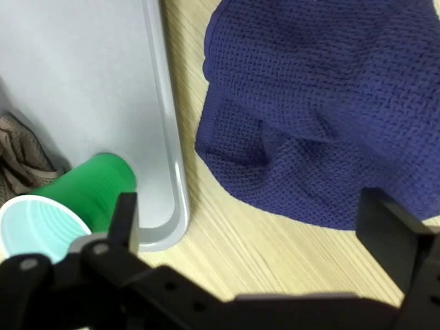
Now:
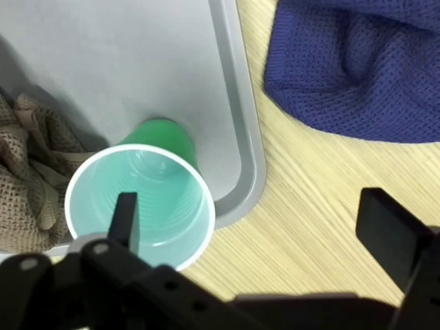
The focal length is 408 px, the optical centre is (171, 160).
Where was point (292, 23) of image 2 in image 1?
[221, 99]
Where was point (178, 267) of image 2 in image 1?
hidden
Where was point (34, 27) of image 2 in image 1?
[17, 64]
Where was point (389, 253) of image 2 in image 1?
on the gripper
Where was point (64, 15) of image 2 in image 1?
[40, 59]
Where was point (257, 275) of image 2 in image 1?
hidden
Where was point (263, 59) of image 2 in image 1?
[197, 122]
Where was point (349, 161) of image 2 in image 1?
[267, 220]
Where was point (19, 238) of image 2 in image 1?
out of view
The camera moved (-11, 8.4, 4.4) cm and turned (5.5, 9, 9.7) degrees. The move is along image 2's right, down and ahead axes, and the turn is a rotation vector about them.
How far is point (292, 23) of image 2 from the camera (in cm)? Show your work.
In image 1: (221, 99)
Lens distortion: small
Corrected for the turn = (221, 99) rotated by (-5.5, -9, -9.7) degrees = (149, 137)
Parallax in x = 149 - 292 = -143 px
Pixels from centre = 149 - 171 = -22 px
Depth = (focal length * move right - pixels from centre * move ahead) / parallax = (408 * (-11) - (-22) * 4.4) / (-143) = (-4488 - (-96.8)) / (-143) = -4391.2 / (-143) = 30.7 cm
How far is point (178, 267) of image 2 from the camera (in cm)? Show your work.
In image 1: hidden, so can't triangulate
Estimated depth: about 26.2 cm
